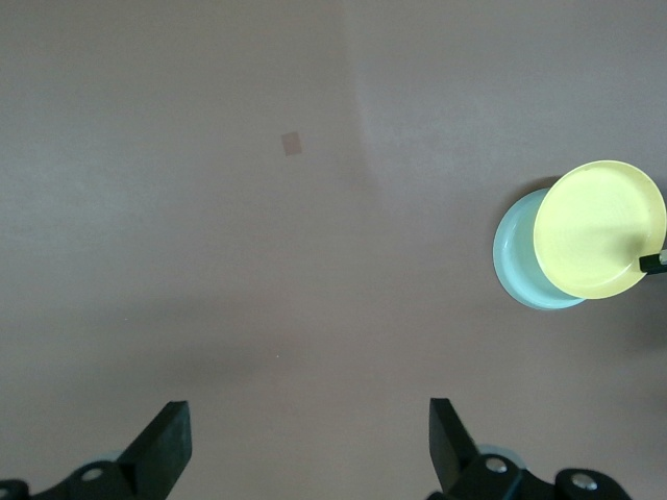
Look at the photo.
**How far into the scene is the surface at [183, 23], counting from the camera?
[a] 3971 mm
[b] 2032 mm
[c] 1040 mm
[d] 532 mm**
d

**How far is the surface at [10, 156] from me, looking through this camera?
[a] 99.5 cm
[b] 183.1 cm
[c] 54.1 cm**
c

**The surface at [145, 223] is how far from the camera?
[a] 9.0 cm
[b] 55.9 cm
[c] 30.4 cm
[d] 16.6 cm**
b

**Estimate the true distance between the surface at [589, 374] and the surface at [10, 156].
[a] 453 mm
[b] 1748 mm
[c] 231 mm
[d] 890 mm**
d

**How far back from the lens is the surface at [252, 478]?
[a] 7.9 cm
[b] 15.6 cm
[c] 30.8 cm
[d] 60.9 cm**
d

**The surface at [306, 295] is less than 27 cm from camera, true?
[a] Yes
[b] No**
b

